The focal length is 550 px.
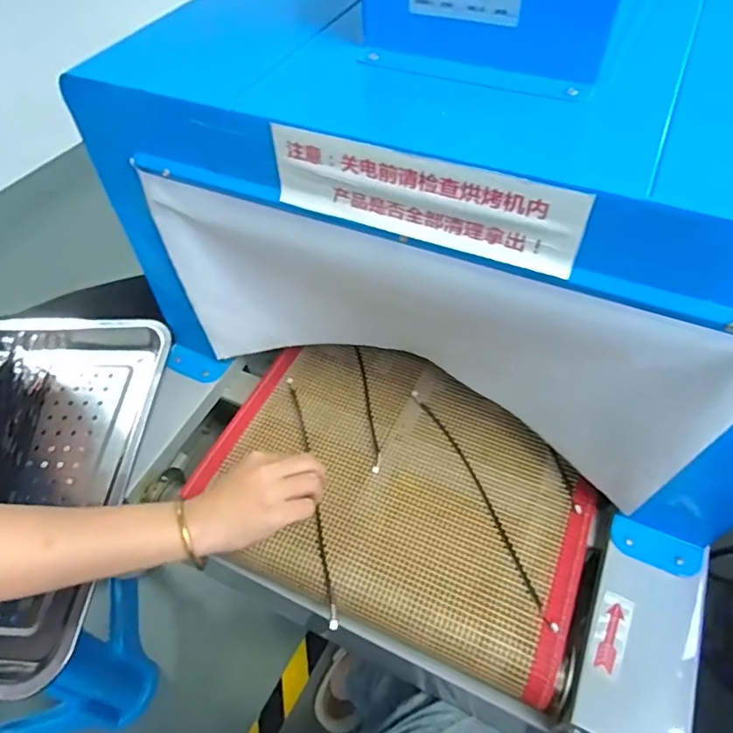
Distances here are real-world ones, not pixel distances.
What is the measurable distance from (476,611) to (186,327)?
0.427 meters

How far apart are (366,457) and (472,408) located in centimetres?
14.0

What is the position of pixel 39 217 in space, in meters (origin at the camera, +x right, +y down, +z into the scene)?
(-1.041, -0.475, 1.752)

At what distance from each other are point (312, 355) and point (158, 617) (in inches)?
28.21

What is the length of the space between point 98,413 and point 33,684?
0.269 meters

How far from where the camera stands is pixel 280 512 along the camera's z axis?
49.0cm

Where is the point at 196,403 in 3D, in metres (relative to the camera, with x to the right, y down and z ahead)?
(-0.194, 0.042, 0.628)

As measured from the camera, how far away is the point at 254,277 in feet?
1.867

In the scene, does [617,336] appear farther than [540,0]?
Yes

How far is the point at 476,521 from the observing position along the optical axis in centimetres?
54.0

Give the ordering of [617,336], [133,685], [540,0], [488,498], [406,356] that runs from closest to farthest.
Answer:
[540,0] → [617,336] → [488,498] → [406,356] → [133,685]

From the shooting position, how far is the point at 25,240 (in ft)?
5.801

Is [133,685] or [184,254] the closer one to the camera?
[184,254]

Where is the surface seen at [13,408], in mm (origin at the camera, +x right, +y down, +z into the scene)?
(-392, 46, 611)

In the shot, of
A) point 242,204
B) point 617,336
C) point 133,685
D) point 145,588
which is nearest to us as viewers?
point 617,336

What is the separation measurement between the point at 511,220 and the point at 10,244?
74.30 inches

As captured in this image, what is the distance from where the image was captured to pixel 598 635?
464 millimetres

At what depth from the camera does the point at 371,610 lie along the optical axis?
0.502m

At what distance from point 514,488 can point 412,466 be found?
0.107 m

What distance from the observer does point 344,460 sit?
0.583 metres

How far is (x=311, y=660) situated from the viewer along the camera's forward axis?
982 mm

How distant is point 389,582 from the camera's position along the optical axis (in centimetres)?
51.7

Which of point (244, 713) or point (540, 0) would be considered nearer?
point (540, 0)
